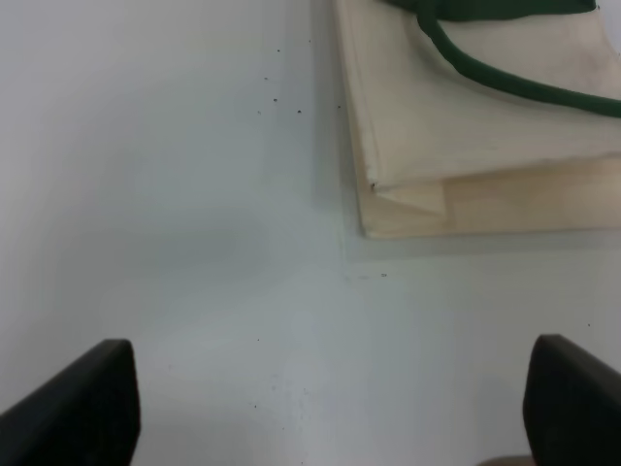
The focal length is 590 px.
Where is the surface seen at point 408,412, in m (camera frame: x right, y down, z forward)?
(0.059, 0.109, 0.355)

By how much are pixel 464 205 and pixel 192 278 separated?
0.199m

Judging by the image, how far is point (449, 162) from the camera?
0.386 m

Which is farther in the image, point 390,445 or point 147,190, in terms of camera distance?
point 147,190

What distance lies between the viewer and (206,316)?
1.282 feet

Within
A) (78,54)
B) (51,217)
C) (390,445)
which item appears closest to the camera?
(390,445)

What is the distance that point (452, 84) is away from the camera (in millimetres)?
449

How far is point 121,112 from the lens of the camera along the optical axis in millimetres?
492

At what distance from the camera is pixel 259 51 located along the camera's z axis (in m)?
0.529

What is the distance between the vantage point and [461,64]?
0.454 meters

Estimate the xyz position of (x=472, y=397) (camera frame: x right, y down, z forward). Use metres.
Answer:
(0.098, 0.102, 0.359)

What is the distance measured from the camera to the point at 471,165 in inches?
15.13

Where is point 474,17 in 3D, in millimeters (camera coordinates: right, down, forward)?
(141, -180, 506)

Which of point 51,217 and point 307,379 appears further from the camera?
point 51,217

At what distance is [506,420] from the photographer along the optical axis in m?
0.352

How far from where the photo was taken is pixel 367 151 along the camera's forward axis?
1.281ft

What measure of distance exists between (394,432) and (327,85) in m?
0.289

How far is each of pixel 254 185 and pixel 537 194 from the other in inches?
8.17

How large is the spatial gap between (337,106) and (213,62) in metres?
0.121

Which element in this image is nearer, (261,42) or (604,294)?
(604,294)

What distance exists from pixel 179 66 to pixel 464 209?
0.277 metres

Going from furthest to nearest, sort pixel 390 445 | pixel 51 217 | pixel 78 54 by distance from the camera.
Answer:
pixel 78 54 > pixel 51 217 > pixel 390 445

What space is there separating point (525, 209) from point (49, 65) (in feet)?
1.371
